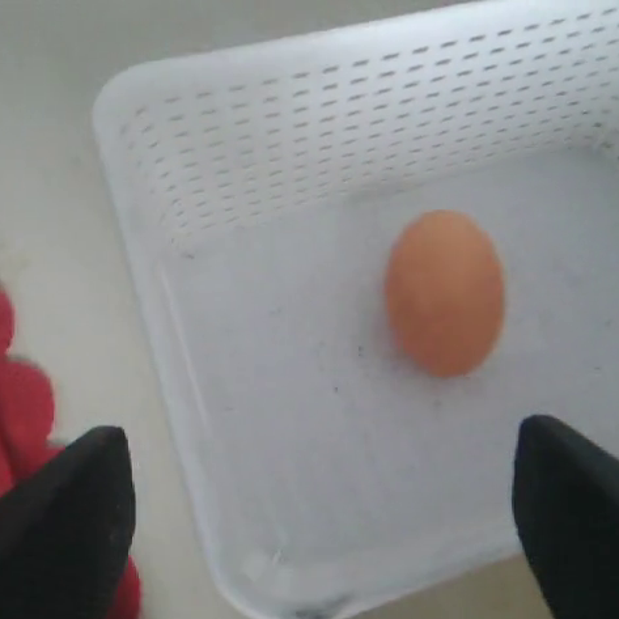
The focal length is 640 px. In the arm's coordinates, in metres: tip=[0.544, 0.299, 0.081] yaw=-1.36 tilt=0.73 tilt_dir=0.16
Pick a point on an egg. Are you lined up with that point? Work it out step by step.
Egg: at (444, 292)
Spot straight below the gripper: (297, 502)
Gap right in the image ~ 0.047 m
Gap up in the image ~ 0.066 m
Image right, in the arm's axes = (cos(yaw), sin(yaw)) = (cos(-1.36), sin(-1.36)) = (0.209, -0.978)
Image up, in the arm's axes = (-sin(yaw), cos(yaw)) = (0.978, 0.209)
Move = gap right * image right + gap up * image up = 0.047 * (0.209, -0.978) + 0.066 * (0.978, 0.209) = (0.074, -0.032) m
Goal = tip + move = (0.544, 0.299) + (0.074, -0.032) = (0.618, 0.267) m
Distance to move = sqrt(0.074**2 + (-0.032)**2) = 0.081 m
Lined up (within 0.02 m)? 0.081 >= 0.02, so no
